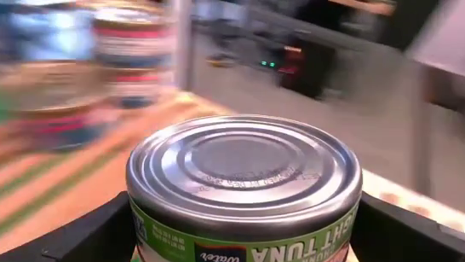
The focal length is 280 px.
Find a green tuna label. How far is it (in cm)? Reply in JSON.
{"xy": [272, 261], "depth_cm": 7.3}
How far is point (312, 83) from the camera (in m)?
2.727
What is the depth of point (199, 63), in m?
3.024
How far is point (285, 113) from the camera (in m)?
2.422
